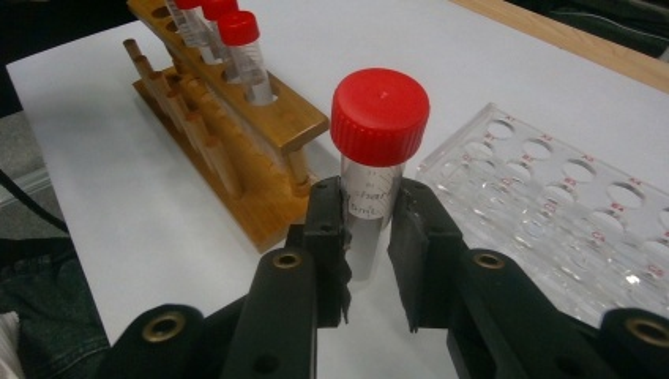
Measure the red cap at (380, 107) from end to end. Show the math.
Real size ~ 1.8 cm
Endpoints: (371, 165), (387, 70)
Apparent size = sqrt((387 - 371)**2 + (165 - 70)**2) = 96 px
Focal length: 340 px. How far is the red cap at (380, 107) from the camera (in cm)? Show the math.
Depth = focal length * real size / apparent size = 340 * 1.8 / 96 = 6.4 cm
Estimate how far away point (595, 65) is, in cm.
36.2
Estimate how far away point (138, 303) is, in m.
0.222
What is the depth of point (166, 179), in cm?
28.6
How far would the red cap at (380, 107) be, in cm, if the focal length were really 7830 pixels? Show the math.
Depth = focal length * real size / apparent size = 7830 * 1.8 / 96 = 146.8 cm
